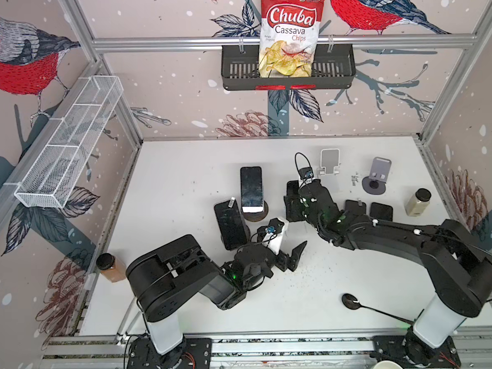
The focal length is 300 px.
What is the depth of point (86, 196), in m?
0.94
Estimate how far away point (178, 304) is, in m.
0.48
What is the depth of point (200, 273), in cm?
49.4
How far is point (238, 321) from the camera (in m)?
0.81
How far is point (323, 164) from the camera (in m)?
1.04
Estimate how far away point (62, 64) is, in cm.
84.9
